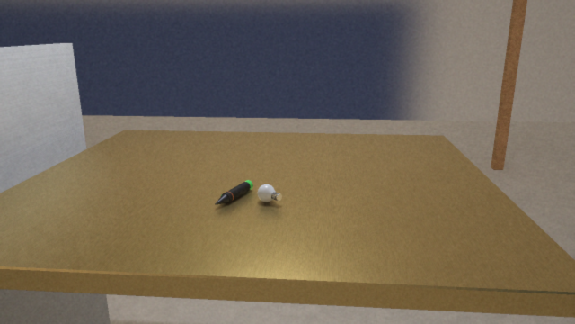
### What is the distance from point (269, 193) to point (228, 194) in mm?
Approx. 62 mm

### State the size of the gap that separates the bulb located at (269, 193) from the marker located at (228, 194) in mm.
Approx. 30 mm

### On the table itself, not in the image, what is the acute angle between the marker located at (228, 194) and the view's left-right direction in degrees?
Approx. 63°

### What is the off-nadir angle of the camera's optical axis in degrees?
Approx. 73°

